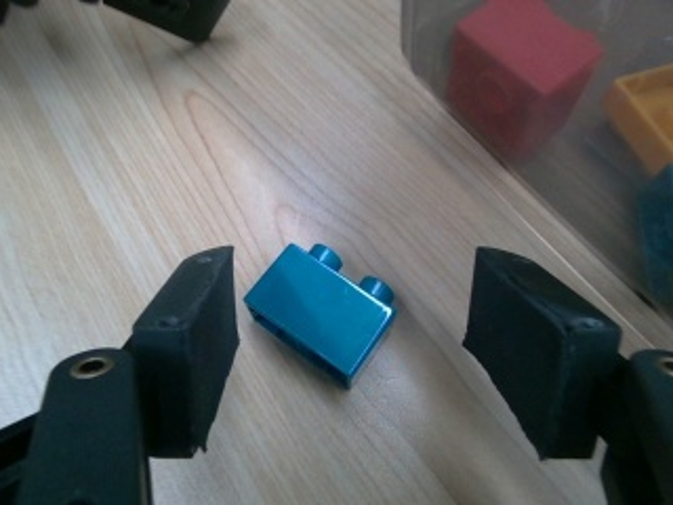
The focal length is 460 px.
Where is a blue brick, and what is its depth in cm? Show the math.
Pixel: (322, 312)
Opposite edges: (272, 266), (377, 344)
Apparent span = sqrt((377 - 272)^2 + (344 - 266)^2) = 131 px
Physical span ≈ 3.1 cm
Distance = focal length * physical span / apparent span = 460 * 3.1 / 131 = 10.9 cm
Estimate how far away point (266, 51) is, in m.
0.17
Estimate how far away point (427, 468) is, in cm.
10.4
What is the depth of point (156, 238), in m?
0.14
